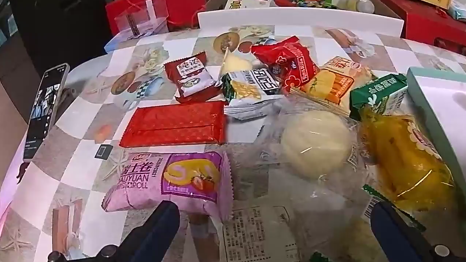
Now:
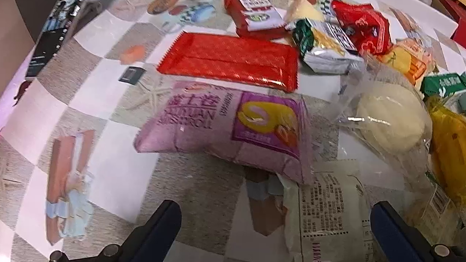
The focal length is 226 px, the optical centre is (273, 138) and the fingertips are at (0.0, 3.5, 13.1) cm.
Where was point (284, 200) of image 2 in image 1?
[218, 236]
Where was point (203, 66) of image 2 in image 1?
[152, 137]
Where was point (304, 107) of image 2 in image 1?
[226, 155]
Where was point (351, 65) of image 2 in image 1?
[274, 104]
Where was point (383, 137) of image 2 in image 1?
[305, 165]
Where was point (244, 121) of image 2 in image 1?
[168, 178]
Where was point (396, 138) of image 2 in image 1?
[318, 163]
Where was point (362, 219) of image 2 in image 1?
[286, 244]
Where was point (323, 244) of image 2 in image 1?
out of view
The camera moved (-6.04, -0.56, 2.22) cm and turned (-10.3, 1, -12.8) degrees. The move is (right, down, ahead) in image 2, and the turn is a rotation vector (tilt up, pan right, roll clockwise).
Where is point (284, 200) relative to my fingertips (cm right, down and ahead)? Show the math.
Same point in image 1: (218, 236)
Lens distortion: too large to triangulate
Depth by eye ≈ 13.6 cm
Right of the camera = (x − centre x) × depth / focal length = (284 − 273) × 13.6 / 226 = 0.7 cm
Down from the camera = (y − centre y) × depth / focal length = (200 − 138) × 13.6 / 226 = 3.7 cm
Offset = (right, down, depth) − fingertips = (0.7, 3.7, 13.6) − (0.0, 3.5, 13.1) = (0.7, 0.2, 0.5) cm
Is that point where the fingertips would close? yes
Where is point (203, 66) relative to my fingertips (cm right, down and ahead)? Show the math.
Same point in image 1: (152, 137)
Lens distortion: too large to triangulate
Depth by eye ≈ 17.6 cm
Right of the camera ≈ -5.9 cm
Down from the camera ≈ -6.0 cm
Offset = (right, down, depth) − fingertips = (-5.9, -6.0, 17.6) − (0.0, 3.5, 13.1) = (-5.9, -9.5, 4.5) cm
Is that point where the fingertips would close? no
